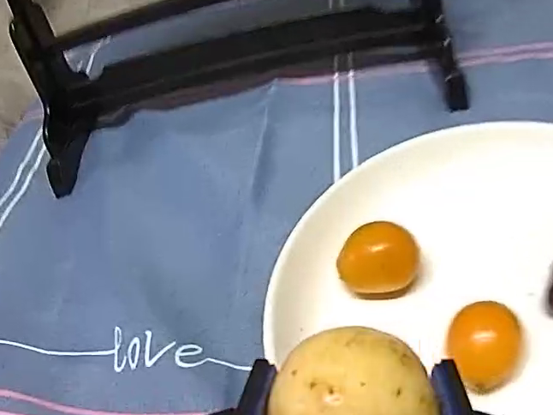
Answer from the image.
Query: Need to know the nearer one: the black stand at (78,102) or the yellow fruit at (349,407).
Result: The yellow fruit
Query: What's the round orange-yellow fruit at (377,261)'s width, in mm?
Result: 40 mm
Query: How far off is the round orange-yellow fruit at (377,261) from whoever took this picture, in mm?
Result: 254 mm
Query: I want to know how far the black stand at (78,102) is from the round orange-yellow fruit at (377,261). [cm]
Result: 34.1 cm
